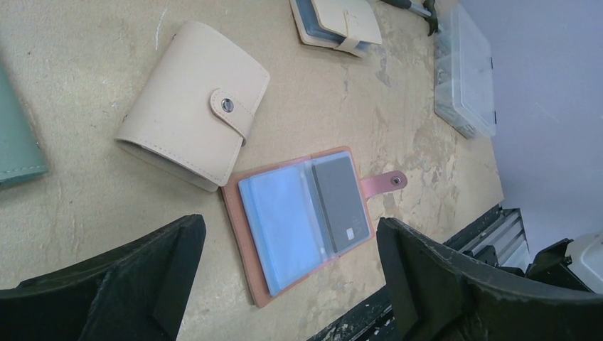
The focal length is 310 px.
If I tell the robot to shift its gripper leftward in the camera frame, will that help it reach the dark card seen at <341, 206>? Answer: No.
With a barrier placed midway between the dark card seen at <341, 206> and the beige wallet, which side of it in the image, right or left, would the arm reach to grab the beige wallet? Answer: Left.
If I tell the robot to shift its gripper rightward in the camera frame, will that help it reach the beige wallet? Answer: No.
Cutting a taut straight cable from the camera to each object, which object, the dark card seen at <341, 206> or the beige wallet, gets the longer cable? Answer: The dark card.
